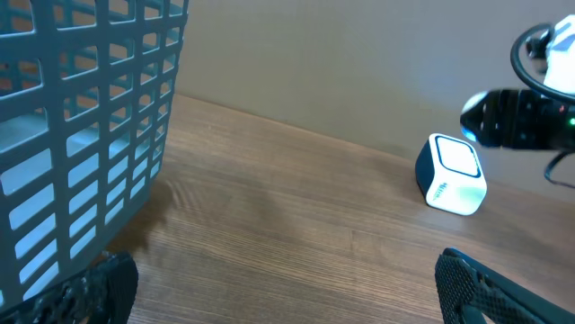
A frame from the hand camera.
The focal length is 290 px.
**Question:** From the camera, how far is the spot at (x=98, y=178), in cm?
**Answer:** 20.4

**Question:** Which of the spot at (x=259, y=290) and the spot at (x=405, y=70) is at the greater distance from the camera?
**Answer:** spot at (x=405, y=70)

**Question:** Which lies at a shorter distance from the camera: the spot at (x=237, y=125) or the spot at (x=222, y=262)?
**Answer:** spot at (x=222, y=262)

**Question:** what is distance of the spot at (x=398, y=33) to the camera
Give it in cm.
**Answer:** 52.0

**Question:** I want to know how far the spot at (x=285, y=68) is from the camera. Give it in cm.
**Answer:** 58.0

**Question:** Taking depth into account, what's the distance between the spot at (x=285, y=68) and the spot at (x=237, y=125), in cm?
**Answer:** 14.7

